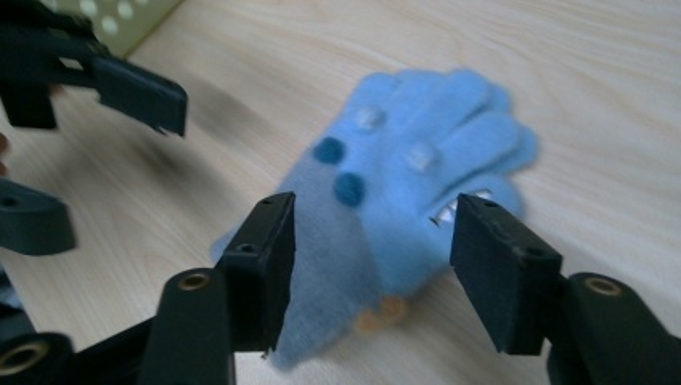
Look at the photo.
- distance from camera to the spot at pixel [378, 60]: 0.19 m.
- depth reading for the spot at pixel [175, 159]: 0.20 m.
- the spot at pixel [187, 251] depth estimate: 0.18 m.
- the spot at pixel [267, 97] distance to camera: 0.20 m.
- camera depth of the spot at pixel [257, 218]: 0.09 m.
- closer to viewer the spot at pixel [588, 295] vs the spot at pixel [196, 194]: The spot at pixel [588, 295].
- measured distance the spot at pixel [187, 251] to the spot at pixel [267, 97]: 0.09 m.
